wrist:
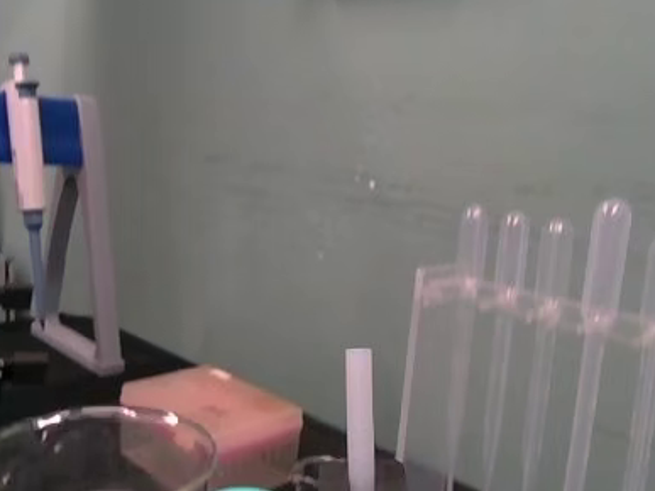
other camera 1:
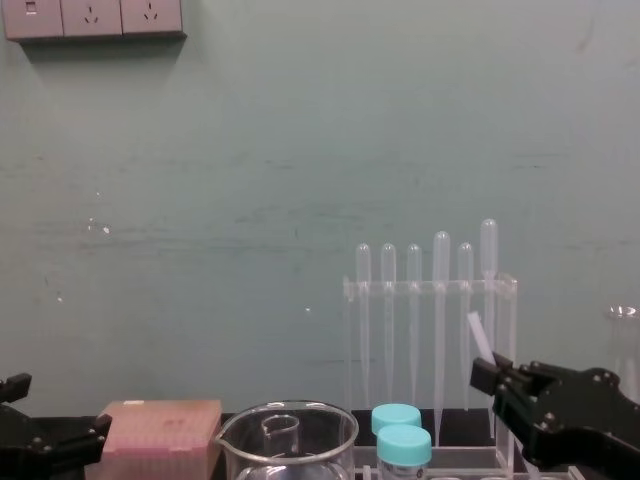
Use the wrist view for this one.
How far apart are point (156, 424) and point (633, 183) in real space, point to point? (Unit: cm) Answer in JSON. {"answer_cm": 53.4}
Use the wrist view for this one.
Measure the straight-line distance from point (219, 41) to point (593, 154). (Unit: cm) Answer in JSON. {"answer_cm": 64.1}
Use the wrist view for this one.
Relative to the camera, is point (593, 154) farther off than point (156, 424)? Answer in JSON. {"answer": true}
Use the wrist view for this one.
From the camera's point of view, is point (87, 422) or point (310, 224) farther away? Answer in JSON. {"answer": "point (310, 224)"}
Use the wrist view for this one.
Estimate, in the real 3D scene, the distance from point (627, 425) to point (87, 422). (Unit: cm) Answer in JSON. {"answer_cm": 53.4}
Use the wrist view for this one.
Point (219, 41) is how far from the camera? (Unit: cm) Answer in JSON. {"answer_cm": 107.4}
